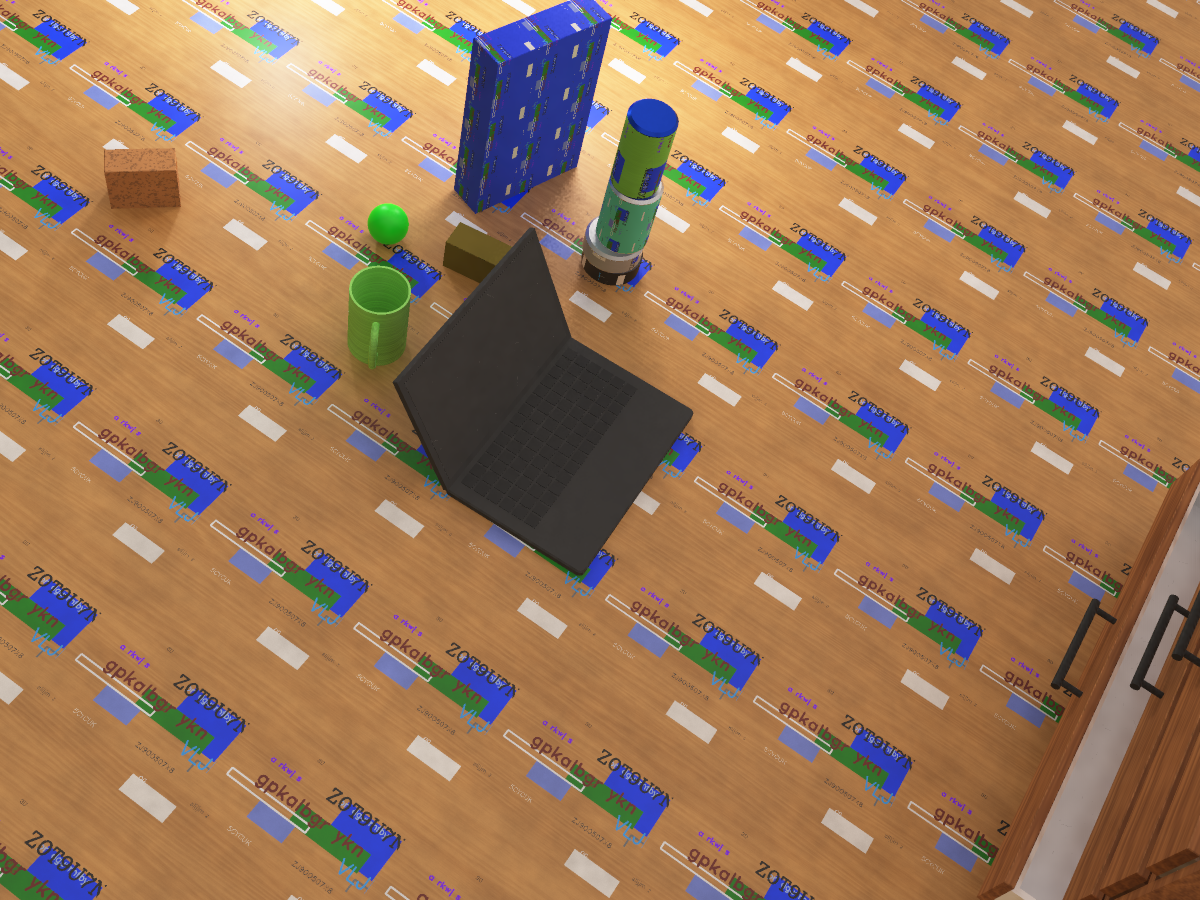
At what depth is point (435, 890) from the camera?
142.8 centimetres

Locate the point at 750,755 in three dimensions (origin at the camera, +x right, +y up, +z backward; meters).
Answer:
(0.178, -0.361, -1.572)

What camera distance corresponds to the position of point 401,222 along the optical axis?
1.831m

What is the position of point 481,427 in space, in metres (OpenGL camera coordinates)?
(-0.151, 0.029, -1.699)

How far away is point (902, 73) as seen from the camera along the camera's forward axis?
225.5 centimetres

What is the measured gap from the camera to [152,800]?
4.669 feet

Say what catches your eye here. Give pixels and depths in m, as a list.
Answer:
- box (142, 178): 1.775 m
- can (626, 220): 1.781 m

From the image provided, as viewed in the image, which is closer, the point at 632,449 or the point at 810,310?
the point at 632,449

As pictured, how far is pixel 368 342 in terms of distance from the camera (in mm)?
1717

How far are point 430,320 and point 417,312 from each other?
0.071ft

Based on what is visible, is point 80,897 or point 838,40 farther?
point 838,40

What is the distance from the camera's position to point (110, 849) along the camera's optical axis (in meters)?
1.390

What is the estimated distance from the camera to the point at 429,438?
1.616 m

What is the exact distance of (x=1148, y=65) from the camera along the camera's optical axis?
2387 millimetres

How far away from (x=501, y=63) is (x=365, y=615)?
0.711m

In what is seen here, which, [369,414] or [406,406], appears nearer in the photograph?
[406,406]

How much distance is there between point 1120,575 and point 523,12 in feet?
4.140

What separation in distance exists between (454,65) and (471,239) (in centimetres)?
39.5
